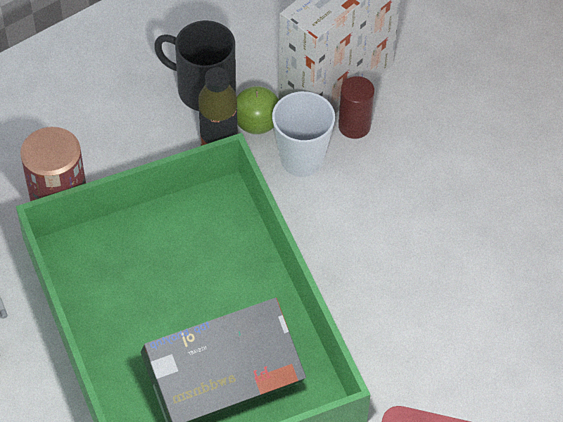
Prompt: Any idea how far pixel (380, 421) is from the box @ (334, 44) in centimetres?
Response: 48 cm

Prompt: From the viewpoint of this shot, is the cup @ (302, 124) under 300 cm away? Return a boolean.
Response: True

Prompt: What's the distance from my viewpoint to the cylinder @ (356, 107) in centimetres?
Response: 208 cm

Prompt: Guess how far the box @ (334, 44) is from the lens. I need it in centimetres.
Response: 203 cm

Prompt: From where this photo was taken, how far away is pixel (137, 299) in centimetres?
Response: 200 cm

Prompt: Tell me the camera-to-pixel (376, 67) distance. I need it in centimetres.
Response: 217 cm

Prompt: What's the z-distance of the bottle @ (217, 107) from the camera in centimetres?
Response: 203 cm

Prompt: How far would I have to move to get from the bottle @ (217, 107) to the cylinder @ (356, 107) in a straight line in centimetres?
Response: 19 cm

